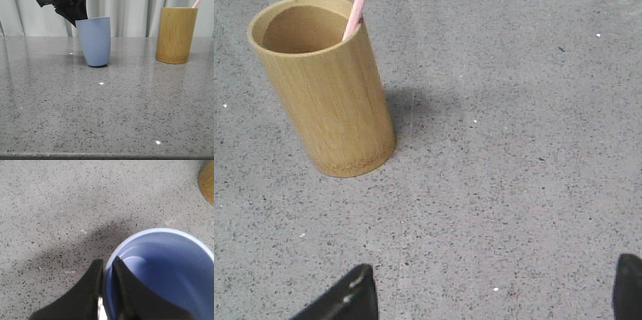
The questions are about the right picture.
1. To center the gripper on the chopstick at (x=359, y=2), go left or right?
left
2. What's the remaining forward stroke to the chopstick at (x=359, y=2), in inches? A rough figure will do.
9
